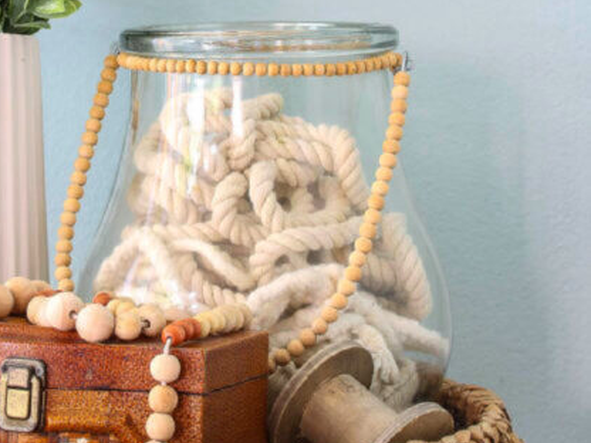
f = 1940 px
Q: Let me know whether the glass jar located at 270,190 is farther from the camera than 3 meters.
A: Nope.
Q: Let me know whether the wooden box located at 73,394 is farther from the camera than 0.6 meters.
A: Yep.
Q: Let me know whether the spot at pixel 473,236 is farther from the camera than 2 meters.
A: Nope.
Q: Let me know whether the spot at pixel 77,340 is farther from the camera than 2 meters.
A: Nope.
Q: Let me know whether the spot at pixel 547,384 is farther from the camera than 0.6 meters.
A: Yep.
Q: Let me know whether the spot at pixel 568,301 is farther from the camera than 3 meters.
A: Nope.
